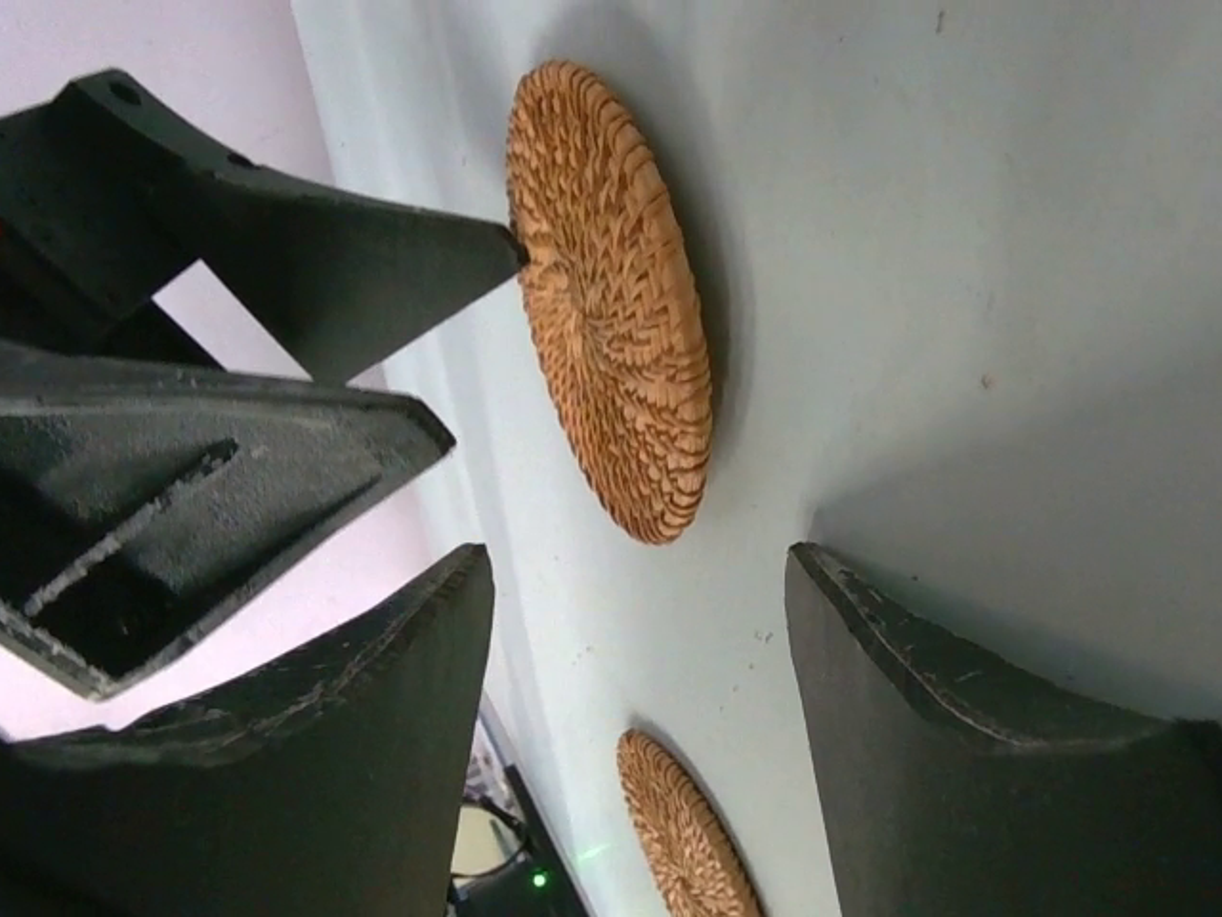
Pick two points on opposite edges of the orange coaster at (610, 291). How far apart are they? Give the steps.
Actual size ≈ 10.2 cm
Edge pixels: (551, 62), (671, 540)
Apparent size = sqrt((671 - 551)^2 + (540 - 62)^2) = 493 px
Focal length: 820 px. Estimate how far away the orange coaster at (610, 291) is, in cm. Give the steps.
Depth = focal length * actual size / apparent size = 820 * 10.2 / 493 = 17.0 cm
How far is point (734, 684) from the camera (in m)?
0.196
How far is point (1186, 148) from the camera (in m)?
0.069
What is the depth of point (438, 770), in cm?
10.6
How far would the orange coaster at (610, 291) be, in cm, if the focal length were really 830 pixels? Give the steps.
Depth = focal length * actual size / apparent size = 830 * 10.2 / 493 = 17.2 cm
